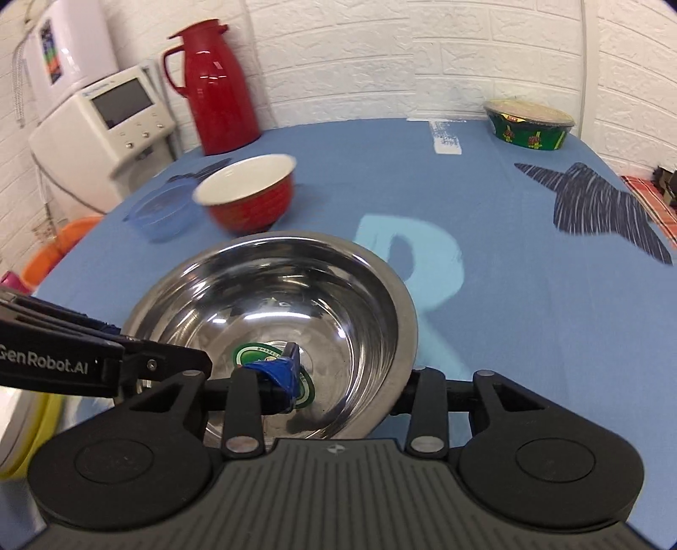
<question>Depth to the spot at (x=238, y=345), please. (in mm) Answer in a sentence.</question>
<answer>It's about 161mm away.</answer>
<question>Tell me the distance from the viewpoint to the spot at (x=405, y=280). (in mm) Answer in a sentence.</question>
<answer>The spot at (x=405, y=280) sits about 229mm away.</answer>
<question>Is the spot at (x=585, y=415) less than 230mm from the camera? Return a boolean.</question>
<answer>true</answer>
<question>Is the spot at (x=589, y=347) in front of the spot at (x=227, y=530), as seen from the camera? Return a boolean.</question>
<answer>false</answer>
<question>Give me the range from the camera to the spot at (x=472, y=325). (in mm) Answer in a sentence.</question>
<answer>Its depth is about 189mm.</answer>
<question>How far are the spot at (x=405, y=280) and the spot at (x=525, y=325) from each other (mm)? Tell me briefly.</question>
<answer>Estimated: 93mm.</answer>
<question>Check whether the distance from the camera to the spot at (x=525, y=325) exceeds 400mm. Return a boolean.</question>
<answer>false</answer>
